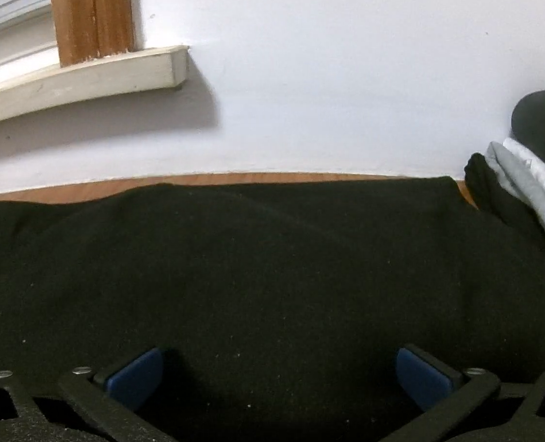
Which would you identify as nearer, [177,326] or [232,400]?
[232,400]

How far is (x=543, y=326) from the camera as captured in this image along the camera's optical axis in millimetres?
135

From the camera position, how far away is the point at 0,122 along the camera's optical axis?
0.896 feet

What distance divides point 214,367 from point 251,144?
20.4 cm

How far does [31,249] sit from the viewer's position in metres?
0.200

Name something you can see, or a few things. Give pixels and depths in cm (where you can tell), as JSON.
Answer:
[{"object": "table", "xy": [184, 181]}, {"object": "garment", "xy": [271, 256], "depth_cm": 19.2}]

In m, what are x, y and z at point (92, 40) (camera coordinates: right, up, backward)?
(-0.138, 0.145, -0.234)

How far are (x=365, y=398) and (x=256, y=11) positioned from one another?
0.849 ft

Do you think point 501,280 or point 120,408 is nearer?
point 120,408

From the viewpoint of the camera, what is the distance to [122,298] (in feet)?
0.543

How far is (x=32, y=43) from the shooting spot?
313mm

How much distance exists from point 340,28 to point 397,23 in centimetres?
4.5

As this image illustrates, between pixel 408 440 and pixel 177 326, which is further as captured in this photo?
pixel 177 326

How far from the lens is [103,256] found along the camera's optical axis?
7.53 inches

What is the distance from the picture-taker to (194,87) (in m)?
0.272

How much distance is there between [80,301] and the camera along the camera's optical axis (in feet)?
0.536

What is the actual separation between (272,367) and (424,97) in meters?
0.249

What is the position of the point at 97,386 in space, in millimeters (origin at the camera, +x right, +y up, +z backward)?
(-46, -41, -80)
